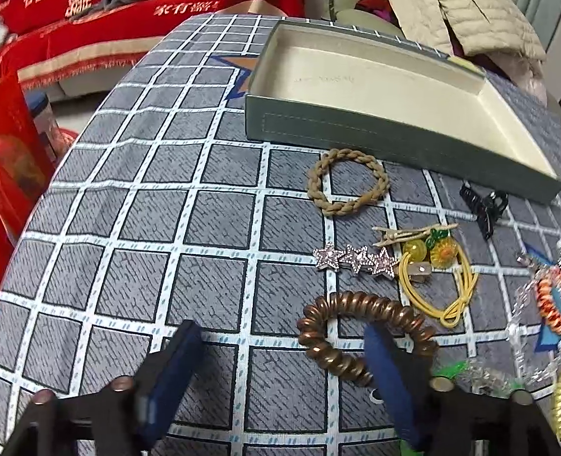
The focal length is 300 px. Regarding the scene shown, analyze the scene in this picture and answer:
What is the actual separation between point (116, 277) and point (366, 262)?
0.418 ft

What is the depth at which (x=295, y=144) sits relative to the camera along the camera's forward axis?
0.658ft

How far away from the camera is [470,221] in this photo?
17.8cm

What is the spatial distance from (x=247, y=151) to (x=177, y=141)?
52mm

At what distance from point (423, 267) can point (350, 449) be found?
0.320 ft

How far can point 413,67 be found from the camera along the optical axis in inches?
12.47

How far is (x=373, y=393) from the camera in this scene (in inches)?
4.40

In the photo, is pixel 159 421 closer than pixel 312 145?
Yes

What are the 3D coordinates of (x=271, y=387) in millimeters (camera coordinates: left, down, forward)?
(4, 66, 111)

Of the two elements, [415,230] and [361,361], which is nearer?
[361,361]

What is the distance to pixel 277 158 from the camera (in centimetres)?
19.2

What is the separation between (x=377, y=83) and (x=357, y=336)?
26.1 cm

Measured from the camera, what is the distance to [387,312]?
0.123 metres

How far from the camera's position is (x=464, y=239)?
0.550 feet

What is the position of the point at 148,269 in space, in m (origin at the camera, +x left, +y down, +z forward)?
(0.066, 0.020, 0.138)

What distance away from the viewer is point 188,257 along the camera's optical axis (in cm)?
14.4

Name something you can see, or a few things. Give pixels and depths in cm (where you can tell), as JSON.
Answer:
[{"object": "star hair clip", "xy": [356, 258], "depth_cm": 14.6}, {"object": "grey-green open box", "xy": [375, 130], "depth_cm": 18.1}, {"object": "tan braided tie", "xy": [346, 181]}, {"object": "brown spiral hair tie", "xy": [357, 303]}]

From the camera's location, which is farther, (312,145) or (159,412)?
(312,145)
